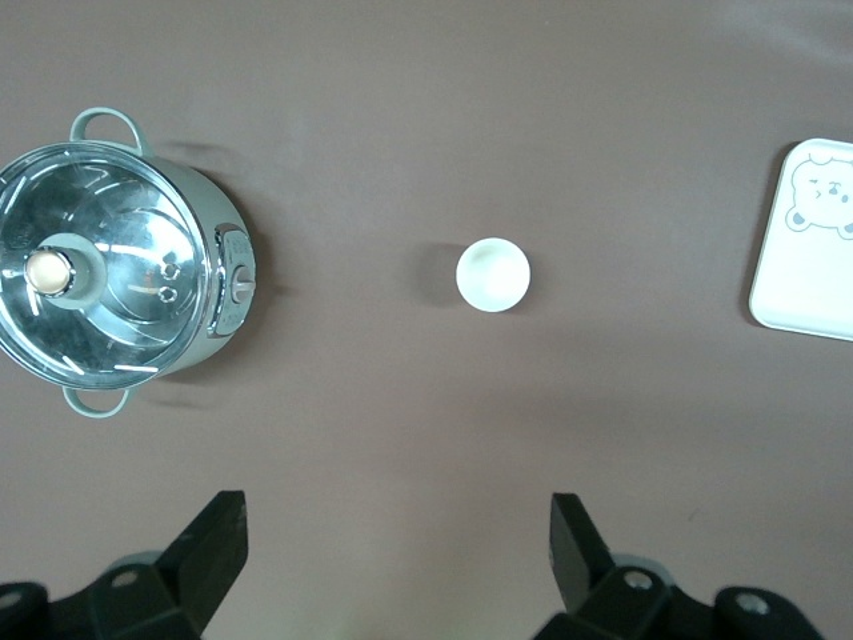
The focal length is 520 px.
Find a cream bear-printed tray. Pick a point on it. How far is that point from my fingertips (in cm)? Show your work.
Where the fingertips would meet: at (398, 521), depth ≈ 16.4 cm
Cream bear-printed tray: at (807, 255), depth ≈ 60.3 cm
Ahead = object depth − fingertip depth = 60.3 − 16.4 = 43.9 cm
Right of the fingertips ≈ 45.3 cm
Down from the fingertips ≈ -14.5 cm
Straight-line distance = √(ahead² + right² + down²) = √(43.9² + 45.3² + (-14.5)²) = 64.7 cm
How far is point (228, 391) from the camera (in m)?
0.651
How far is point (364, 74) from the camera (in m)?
0.597
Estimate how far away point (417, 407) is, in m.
0.648
